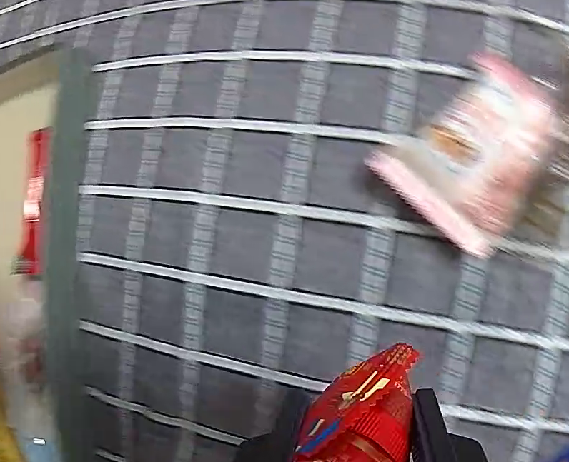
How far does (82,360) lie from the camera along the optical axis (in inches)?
10.46

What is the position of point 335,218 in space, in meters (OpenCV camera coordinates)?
(0.025, -0.006, 0.220)

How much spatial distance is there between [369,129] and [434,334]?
107 mm

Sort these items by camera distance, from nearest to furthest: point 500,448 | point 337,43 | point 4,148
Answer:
1. point 500,448
2. point 337,43
3. point 4,148

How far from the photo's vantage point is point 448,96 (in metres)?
0.207

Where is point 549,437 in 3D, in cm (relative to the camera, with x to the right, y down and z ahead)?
(12.9, 10.1, 17.2)

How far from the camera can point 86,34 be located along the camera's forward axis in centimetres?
30.1

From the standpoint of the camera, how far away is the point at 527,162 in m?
0.184

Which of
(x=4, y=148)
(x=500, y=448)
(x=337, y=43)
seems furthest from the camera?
(x=4, y=148)

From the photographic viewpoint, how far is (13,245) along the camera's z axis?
0.304 metres

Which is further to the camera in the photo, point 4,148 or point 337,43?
point 4,148

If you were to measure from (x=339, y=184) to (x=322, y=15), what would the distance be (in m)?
0.104

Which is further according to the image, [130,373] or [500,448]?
[130,373]

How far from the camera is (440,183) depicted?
190 millimetres

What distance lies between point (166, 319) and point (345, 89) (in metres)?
0.161

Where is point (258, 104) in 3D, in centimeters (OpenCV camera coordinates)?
(-1.6, -7.1, 24.1)

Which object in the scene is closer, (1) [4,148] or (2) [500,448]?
(2) [500,448]

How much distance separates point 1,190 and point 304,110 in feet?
0.868

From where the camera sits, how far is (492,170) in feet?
0.606

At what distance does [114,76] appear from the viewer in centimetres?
28.2

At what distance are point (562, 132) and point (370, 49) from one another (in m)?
0.109

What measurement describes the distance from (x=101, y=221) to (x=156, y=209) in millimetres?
46

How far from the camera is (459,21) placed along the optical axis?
20.8 cm
